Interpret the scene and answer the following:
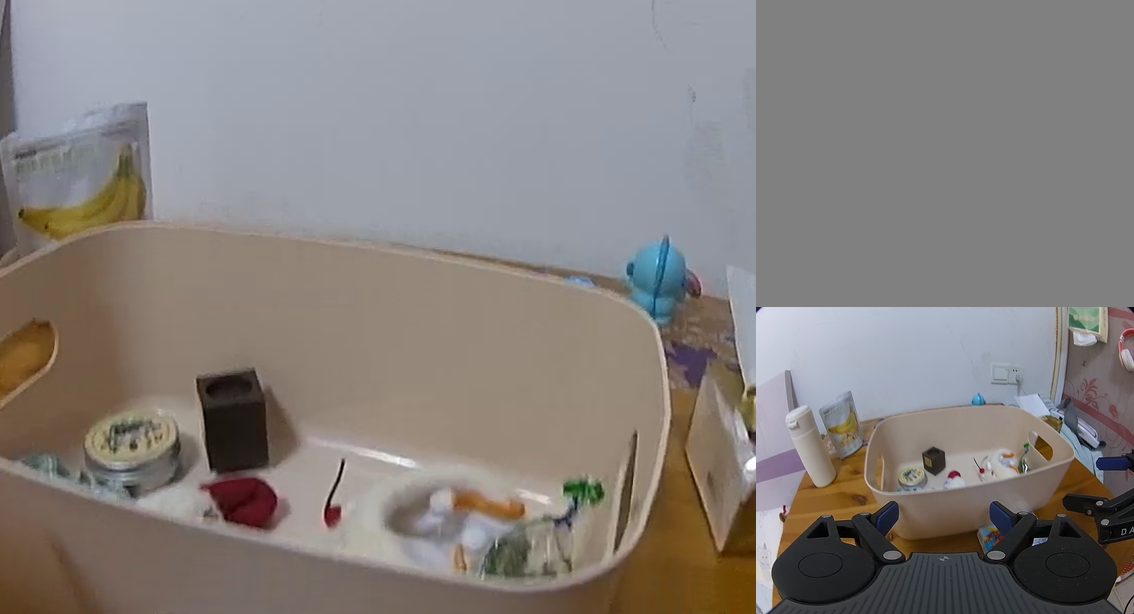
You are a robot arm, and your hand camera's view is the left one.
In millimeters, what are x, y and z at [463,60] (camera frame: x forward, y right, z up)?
(649, 70, 221)

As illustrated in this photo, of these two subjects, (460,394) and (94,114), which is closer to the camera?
(460,394)

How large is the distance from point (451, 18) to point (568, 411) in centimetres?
41.9

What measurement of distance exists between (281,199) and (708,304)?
1.361ft

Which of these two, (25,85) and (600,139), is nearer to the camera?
(600,139)

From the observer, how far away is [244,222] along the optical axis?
2.501 ft

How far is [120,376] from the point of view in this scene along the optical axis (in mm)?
423

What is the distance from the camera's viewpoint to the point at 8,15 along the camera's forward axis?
0.733 m

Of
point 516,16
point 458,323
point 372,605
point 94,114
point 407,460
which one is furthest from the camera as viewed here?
point 516,16

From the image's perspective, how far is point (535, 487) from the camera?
36.7cm

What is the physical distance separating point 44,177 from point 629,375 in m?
0.441

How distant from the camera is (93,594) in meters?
0.218

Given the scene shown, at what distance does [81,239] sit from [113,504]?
233 millimetres

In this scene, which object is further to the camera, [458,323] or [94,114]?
[94,114]

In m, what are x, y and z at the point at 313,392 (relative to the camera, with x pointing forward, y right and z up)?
(0.403, -0.034, -0.045)

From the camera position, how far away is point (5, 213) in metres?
0.789

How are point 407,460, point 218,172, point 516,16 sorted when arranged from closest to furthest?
point 407,460
point 516,16
point 218,172

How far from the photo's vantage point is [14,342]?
21.01 inches

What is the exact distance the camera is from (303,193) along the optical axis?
2.417 ft

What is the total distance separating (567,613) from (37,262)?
1.010 feet

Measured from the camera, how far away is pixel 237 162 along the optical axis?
741 mm

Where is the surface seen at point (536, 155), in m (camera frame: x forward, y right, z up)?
(0.664, 0.138, 0.138)

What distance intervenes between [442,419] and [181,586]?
205 mm
